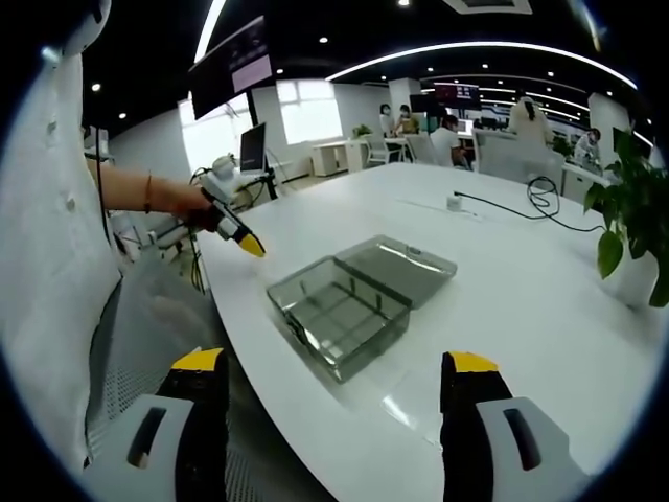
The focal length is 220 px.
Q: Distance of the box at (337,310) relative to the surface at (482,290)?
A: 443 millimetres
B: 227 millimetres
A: B
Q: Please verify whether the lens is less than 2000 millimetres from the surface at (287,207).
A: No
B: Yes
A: B
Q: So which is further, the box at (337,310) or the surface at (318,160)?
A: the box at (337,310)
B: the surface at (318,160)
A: B
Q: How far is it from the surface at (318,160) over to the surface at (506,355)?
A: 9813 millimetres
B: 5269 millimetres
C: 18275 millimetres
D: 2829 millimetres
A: B
